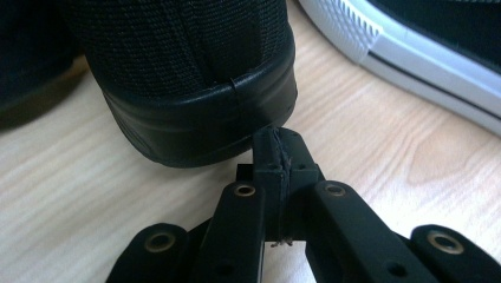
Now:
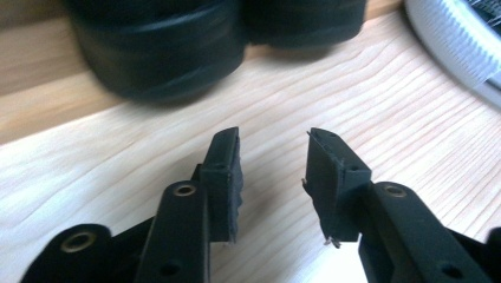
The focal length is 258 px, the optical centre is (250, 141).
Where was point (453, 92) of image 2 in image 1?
[340, 68]
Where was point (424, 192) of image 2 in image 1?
hidden
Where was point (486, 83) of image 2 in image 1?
[369, 55]
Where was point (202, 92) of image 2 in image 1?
[38, 109]
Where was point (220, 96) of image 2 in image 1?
[59, 110]
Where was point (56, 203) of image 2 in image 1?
out of view
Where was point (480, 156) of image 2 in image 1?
[362, 139]
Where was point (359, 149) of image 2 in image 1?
hidden
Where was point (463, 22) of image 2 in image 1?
out of view
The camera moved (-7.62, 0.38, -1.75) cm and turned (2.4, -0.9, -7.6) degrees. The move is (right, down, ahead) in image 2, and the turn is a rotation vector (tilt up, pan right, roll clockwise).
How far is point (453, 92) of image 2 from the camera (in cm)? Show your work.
Match in image 1: (340, 68)
Lens distortion: small
With the camera's turn undone = (340, 68) rotated by (-2.4, 0.9, 7.6) degrees = (352, 92)
Disparity in x = 352 - 453 = -101 px
Pixels from centre = 352 - 250 = 102 px
Depth = (focal length * move right - pixels from centre * move ahead) / disparity = (258 * (-7.62) - 102 * (-1.75)) / (-101) = (-1965.96 - (-178.5)) / (-101) = -1787.46 / (-101) = 17.7 cm
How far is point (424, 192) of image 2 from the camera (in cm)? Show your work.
Match in image 1: hidden, so can't triangulate
Depth by eye: about 13.7 cm
